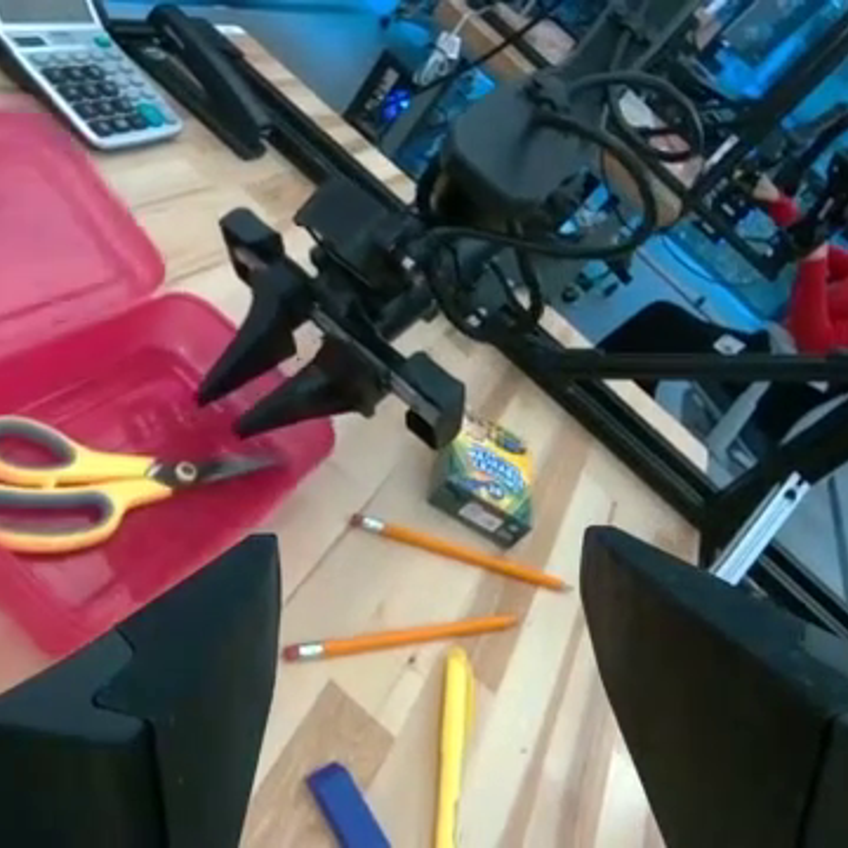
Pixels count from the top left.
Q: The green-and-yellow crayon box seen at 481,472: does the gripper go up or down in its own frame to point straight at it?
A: down
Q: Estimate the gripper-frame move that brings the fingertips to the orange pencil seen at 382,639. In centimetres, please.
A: 0.1 cm right, 20.1 cm down and 26.8 cm forward
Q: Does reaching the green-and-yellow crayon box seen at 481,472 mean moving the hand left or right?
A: right
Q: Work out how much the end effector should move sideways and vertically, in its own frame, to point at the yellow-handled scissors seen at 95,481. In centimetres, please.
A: 14.3 cm left and 9.7 cm down
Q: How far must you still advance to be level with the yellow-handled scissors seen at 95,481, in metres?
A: 0.251 m
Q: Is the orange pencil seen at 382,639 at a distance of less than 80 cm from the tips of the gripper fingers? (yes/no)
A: yes
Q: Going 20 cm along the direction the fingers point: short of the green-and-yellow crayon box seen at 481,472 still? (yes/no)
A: yes
